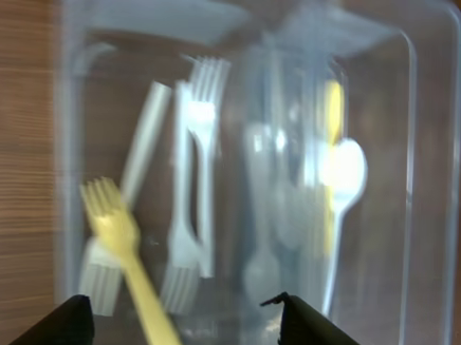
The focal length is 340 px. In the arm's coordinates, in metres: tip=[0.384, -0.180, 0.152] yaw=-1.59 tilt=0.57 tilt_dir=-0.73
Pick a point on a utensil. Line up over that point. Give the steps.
Utensil: at (109, 215)
Where the gripper would land: (98, 230)
Error right in the picture ~ 0.008 m
Error up in the picture ~ 0.010 m
Picture right, in the arm's axes = (cos(yaw), sin(yaw)) = (cos(-1.59), sin(-1.59)) = (-0.019, -1.000)
Picture up, in the arm's axes = (-sin(yaw), cos(yaw)) = (1.000, -0.019)
Move = error right * picture right + error up * picture up = 0.008 * (-0.019, -1.000) + 0.010 * (1.000, -0.019) = (0.010, -0.008) m
Goal = tip + move = (0.384, -0.180) + (0.010, -0.008) = (0.394, -0.188) m
Length of the move = sqrt(0.010**2 + (-0.008)**2) = 0.013 m
Lined up to begin with (within 0.02 m)? 0.013 < 0.02, so yes
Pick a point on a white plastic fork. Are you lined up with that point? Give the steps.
White plastic fork: at (210, 73)
Where the gripper would land: (98, 230)
Error right in the picture ~ 0.086 m
Error up in the picture ~ 0.122 m
Picture right, in the arm's axes = (cos(yaw), sin(yaw)) = (cos(-1.59), sin(-1.59)) = (-0.019, -1.000)
Picture up, in the arm's axes = (-sin(yaw), cos(yaw)) = (1.000, -0.019)
Move = error right * picture right + error up * picture up = 0.086 * (-0.019, -1.000) + 0.122 * (1.000, -0.019) = (0.120, -0.088) m
Goal = tip + move = (0.384, -0.180) + (0.120, -0.088) = (0.504, -0.268) m
Length of the move = sqrt(0.120**2 + (-0.088)**2) = 0.149 m
Lined up (within 0.02 m)? 0.149 >= 0.02, so no
